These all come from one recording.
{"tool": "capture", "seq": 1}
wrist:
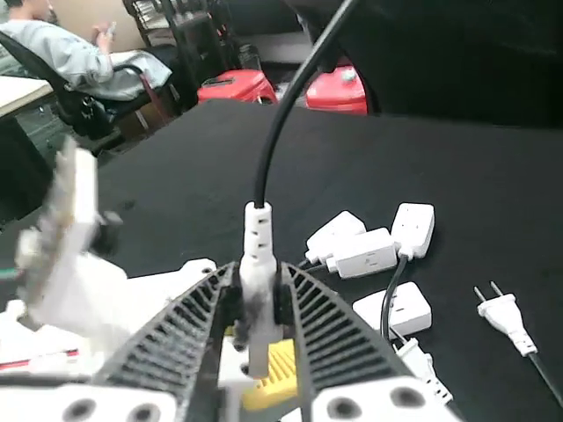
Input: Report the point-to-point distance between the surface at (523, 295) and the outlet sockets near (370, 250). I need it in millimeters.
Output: 109 mm
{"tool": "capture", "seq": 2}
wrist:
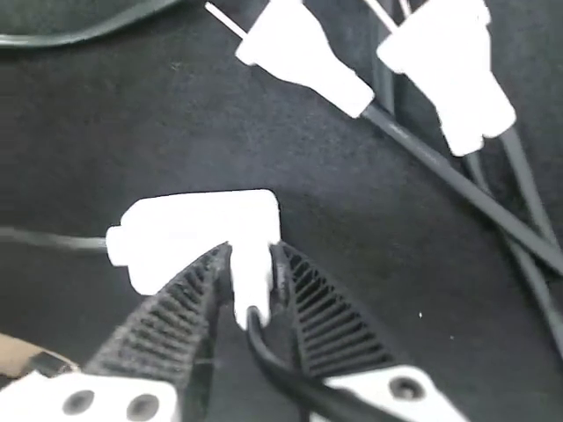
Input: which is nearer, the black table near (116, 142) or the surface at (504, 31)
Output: The surface at (504, 31)
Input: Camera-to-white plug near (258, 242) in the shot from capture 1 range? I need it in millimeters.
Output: 120 mm
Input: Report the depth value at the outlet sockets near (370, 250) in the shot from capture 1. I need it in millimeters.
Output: 327 mm
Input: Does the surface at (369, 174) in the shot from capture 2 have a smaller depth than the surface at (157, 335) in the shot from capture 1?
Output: No
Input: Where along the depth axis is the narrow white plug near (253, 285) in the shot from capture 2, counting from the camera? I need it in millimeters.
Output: 116 mm
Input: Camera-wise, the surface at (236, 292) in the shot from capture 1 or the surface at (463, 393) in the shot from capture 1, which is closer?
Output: The surface at (236, 292) in the shot from capture 1
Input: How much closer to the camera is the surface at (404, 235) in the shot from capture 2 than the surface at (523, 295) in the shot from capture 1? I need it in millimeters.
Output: 143 mm
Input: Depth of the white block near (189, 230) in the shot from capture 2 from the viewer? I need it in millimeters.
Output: 134 mm
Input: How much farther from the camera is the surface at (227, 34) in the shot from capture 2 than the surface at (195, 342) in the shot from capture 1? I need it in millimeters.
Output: 24 mm
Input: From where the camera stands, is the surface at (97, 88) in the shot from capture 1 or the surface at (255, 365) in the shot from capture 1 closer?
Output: The surface at (255, 365) in the shot from capture 1
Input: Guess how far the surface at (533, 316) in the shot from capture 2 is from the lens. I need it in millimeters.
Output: 137 mm
